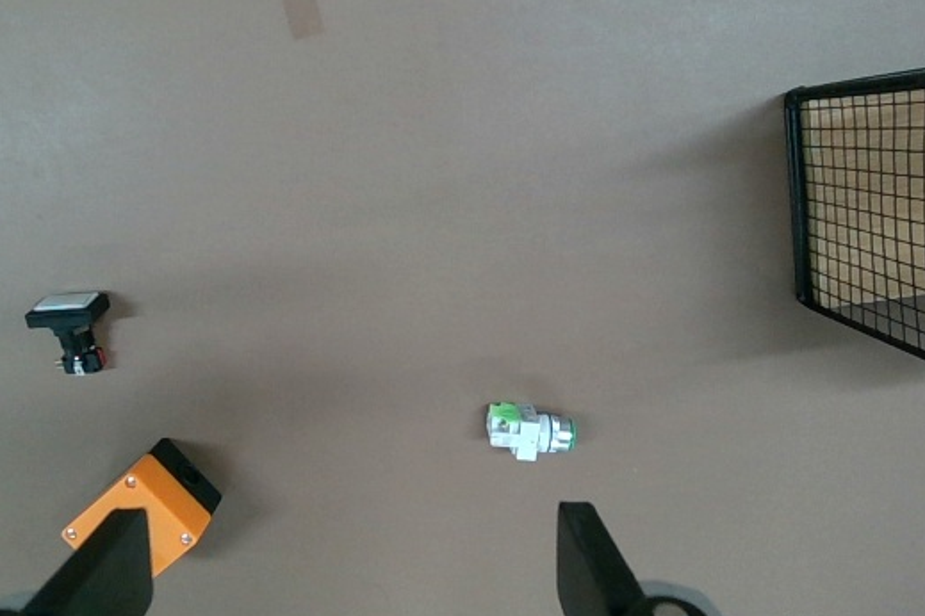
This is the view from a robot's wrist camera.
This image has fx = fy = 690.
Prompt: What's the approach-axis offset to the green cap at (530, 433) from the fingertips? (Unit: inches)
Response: 13.0

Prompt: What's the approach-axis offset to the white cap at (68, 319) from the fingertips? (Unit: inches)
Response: 13.5

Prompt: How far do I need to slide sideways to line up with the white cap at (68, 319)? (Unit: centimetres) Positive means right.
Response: -23.5

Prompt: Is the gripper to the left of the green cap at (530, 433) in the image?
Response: Yes.

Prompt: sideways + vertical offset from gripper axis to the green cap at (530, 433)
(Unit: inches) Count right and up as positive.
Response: [4.1, -3.7]

